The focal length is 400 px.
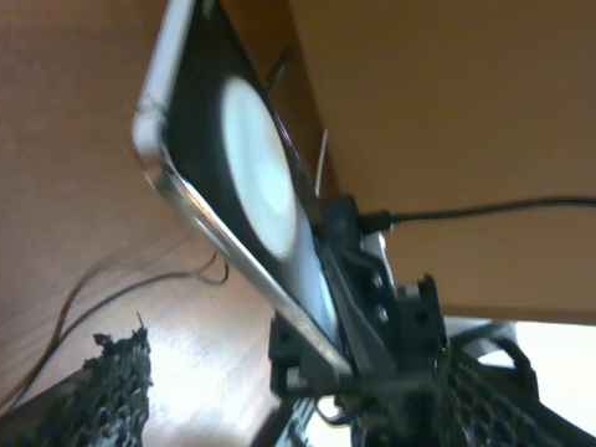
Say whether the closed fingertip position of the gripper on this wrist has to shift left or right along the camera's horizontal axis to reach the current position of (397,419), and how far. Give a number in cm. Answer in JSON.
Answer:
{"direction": "right", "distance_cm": 6.6}

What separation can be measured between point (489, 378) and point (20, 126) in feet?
1.374

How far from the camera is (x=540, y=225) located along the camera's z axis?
2.493 feet

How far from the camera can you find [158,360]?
1.505 ft

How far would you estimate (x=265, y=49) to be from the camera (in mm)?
741

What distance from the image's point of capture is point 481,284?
2.826ft

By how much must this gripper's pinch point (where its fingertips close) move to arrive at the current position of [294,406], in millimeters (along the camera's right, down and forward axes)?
(-5, 259, 546)

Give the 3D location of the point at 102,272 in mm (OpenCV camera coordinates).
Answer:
(-200, 50, 412)

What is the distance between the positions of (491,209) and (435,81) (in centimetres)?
27.1

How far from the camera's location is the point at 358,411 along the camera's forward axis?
0.259 metres

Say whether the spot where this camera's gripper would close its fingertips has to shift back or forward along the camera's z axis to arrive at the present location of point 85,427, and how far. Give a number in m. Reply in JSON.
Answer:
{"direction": "back", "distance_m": 0.024}

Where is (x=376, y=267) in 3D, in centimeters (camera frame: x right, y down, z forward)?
(4.3, 2.4, 22.2)

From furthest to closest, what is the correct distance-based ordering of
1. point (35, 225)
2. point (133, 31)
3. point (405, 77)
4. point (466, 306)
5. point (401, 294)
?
point (466, 306)
point (405, 77)
point (133, 31)
point (35, 225)
point (401, 294)

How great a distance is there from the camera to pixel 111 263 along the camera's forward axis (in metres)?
0.422

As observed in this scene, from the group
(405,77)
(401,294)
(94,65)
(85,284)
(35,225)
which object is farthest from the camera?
(405,77)

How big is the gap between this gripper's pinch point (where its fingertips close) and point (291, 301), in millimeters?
33

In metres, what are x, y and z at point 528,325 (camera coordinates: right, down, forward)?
(0.566, 0.252, 0.980)

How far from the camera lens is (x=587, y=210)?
0.713 m

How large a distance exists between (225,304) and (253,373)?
0.121 meters

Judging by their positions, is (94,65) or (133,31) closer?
(94,65)

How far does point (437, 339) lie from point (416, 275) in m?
0.737

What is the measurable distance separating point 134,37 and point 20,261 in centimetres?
29.4

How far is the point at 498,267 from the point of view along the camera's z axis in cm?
83.0

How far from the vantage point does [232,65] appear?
0.399ft

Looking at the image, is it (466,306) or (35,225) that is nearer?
(35,225)

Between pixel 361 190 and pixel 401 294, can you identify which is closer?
pixel 401 294

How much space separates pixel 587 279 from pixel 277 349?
76.0cm
